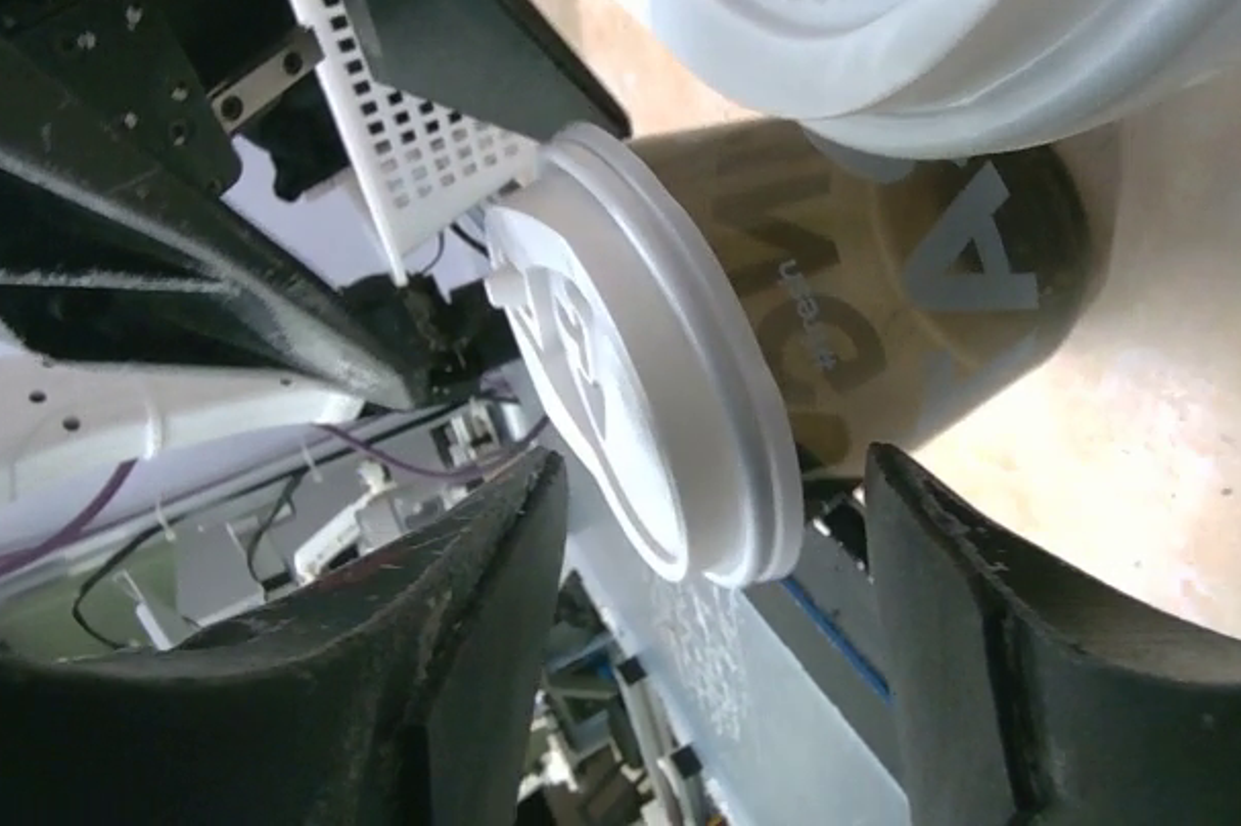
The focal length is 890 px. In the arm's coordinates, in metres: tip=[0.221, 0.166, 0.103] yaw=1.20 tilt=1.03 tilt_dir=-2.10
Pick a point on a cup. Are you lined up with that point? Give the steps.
Cup: pixel (894, 295)
Where the gripper would land if lowered straight down: (1052, 308)
Error right in the picture ≈ 0.003 m
Error up in the picture ≈ 0.026 m
Picture right, in the arm's axes = (cos(yaw), sin(yaw)) = (cos(1.20), sin(1.20)) = (0.362, 0.932)
Picture up, in the arm's axes = (-sin(yaw), cos(yaw)) = (-0.932, 0.362)
Move = error right × picture right + error up × picture up = 0.003 × (0.362, 0.932) + 0.026 × (-0.932, 0.362) = (-0.023, 0.012) m
New position = tip + move = (0.221, 0.166) + (-0.023, 0.012) = (0.198, 0.178) m
Length of the move = √((-0.023)² + 0.012²) = 0.026 m
Lined up (within 0.02 m)? 0.026 ≥ 0.02, so no
